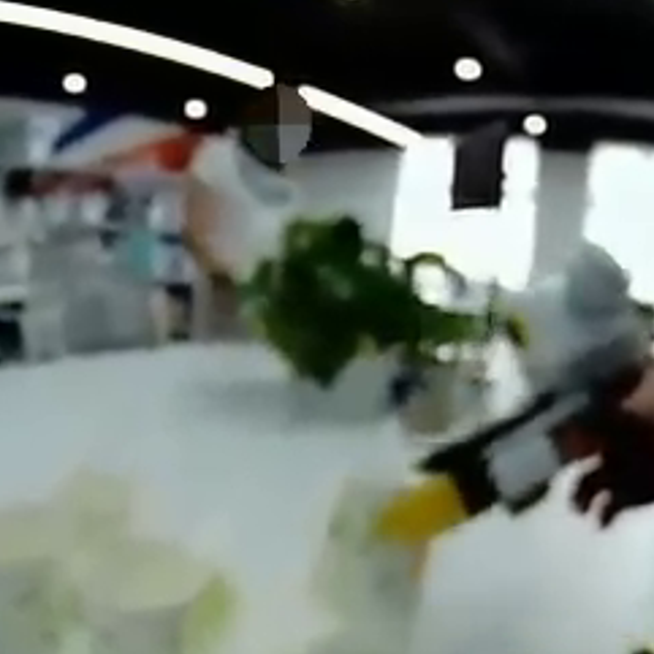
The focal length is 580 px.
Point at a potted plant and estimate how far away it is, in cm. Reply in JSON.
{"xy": [335, 305], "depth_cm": 80.2}
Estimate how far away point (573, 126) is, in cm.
466.3
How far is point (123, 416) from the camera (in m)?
0.832
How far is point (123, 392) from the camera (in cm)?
96.8
